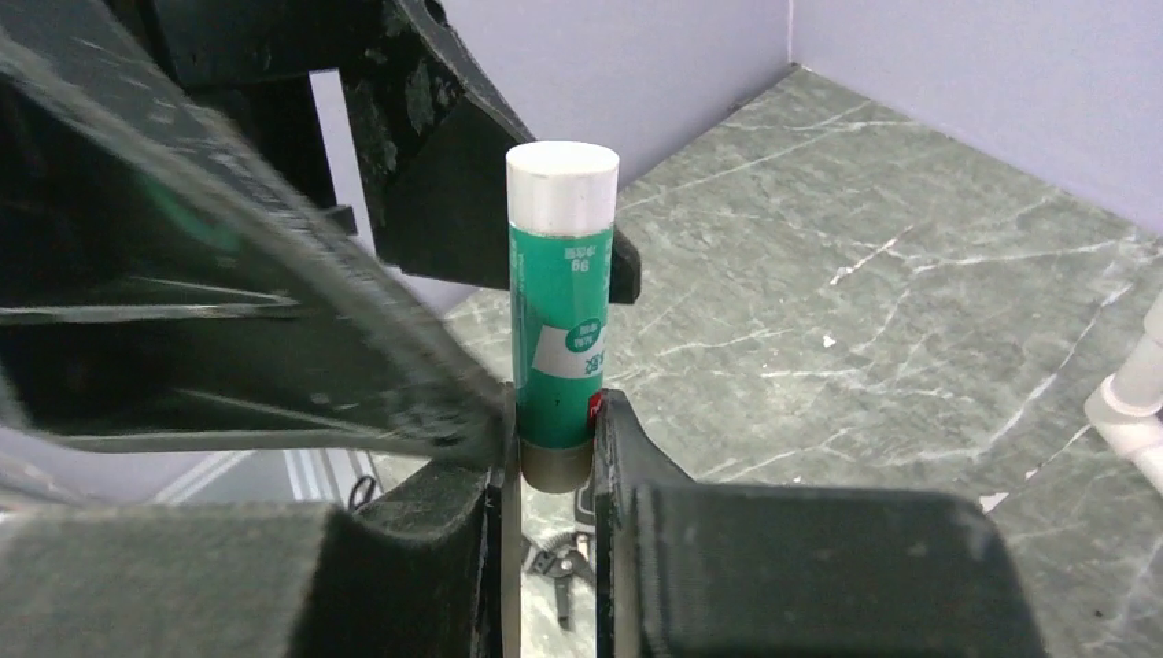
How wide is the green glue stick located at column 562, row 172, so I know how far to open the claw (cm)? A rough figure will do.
2 cm

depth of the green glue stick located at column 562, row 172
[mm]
97 mm

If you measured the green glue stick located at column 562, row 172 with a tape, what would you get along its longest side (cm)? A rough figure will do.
7 cm

